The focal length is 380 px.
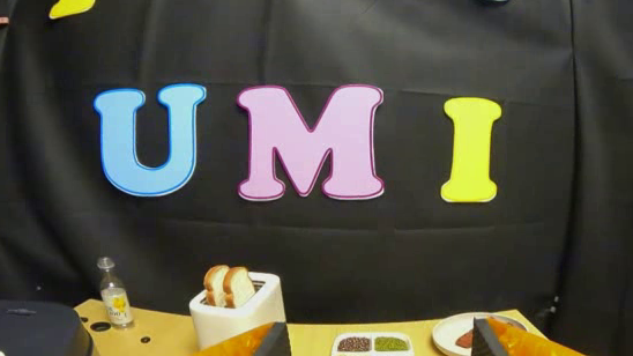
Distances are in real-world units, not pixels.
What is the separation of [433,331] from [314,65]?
29.86 inches

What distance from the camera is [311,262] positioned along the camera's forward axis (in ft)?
2.991

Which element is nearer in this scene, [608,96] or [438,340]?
[438,340]

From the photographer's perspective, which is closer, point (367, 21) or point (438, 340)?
point (438, 340)

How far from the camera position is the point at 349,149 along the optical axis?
0.908m

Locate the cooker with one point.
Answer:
(19, 349)

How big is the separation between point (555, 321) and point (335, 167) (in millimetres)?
896

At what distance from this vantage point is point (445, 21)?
92.8 centimetres

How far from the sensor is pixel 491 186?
36.40 inches

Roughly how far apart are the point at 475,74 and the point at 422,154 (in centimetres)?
30.8

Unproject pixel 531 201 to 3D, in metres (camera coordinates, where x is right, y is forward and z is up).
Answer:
(0.607, 0.927, -0.084)

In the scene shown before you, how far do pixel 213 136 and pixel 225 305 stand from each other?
47.6 centimetres

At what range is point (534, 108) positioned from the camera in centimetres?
92.5

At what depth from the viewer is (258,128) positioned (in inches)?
35.24

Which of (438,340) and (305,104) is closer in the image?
(438,340)

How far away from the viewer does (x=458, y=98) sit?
36.26 inches

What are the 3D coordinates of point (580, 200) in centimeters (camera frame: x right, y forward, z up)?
(77.7, 90.1, -8.7)

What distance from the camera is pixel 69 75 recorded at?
0.839 metres
